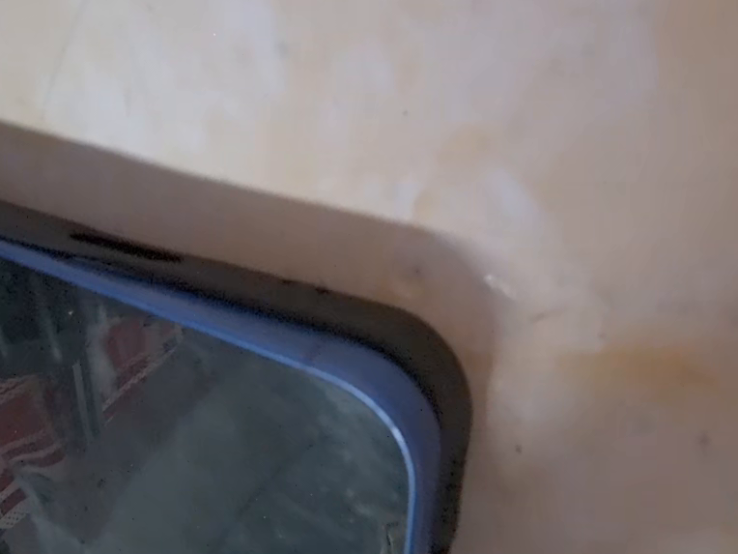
Prompt: Camera-to-black phone case at column 447, row 393 range?
Response: About 0.078 metres

Prompt: Estimate how far from the lens pixel column 9, row 537 is.
Response: About 0.126 metres

Prompt: Compute the depth of pixel column 545, row 288 in camera coordinates.
Response: About 0.072 metres

Prompt: How far is pixel column 361, row 21 from where the picture was taken?
Response: About 0.070 metres

